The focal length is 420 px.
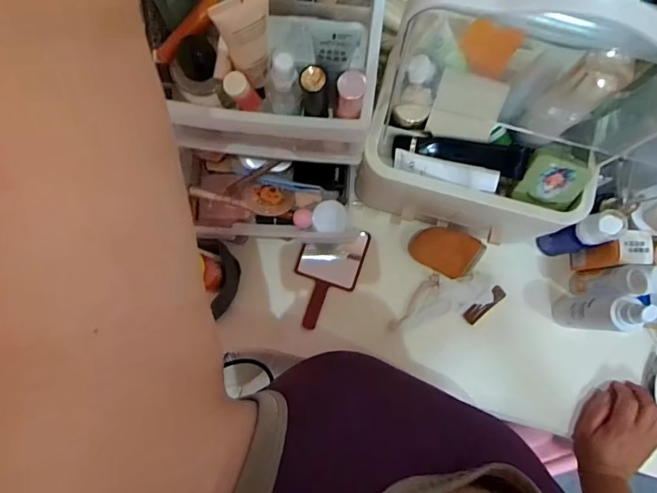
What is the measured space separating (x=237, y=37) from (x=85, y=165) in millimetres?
180

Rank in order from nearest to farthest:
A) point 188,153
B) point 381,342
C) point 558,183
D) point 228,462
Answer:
point 228,462, point 558,183, point 188,153, point 381,342

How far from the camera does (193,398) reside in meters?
0.181

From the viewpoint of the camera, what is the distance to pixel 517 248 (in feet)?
1.998

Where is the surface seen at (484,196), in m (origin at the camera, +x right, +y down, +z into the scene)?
(0.172, -0.055, 0.463)

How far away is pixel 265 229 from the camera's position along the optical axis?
0.528 meters

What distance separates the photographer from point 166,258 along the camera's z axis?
202mm

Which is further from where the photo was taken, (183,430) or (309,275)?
(309,275)

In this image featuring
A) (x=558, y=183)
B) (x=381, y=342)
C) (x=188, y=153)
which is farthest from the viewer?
(x=381, y=342)

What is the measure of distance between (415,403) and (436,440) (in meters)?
0.040

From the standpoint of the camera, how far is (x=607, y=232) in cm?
48.3

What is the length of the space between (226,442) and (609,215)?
48.5 centimetres

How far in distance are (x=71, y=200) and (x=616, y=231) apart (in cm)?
53.4

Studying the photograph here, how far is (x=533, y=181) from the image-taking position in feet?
1.548

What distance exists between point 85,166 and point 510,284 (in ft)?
1.852

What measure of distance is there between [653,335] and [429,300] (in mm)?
327

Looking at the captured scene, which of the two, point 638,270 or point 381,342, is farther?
point 381,342

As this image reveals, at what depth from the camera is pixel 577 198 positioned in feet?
1.545

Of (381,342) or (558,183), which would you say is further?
(381,342)

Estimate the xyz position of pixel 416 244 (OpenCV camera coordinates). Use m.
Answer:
(0.124, -0.003, 0.596)

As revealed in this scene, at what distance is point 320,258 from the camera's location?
600 mm

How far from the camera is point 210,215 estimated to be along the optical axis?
524 mm

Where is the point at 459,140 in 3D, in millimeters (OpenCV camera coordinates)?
(149, -120, 477)
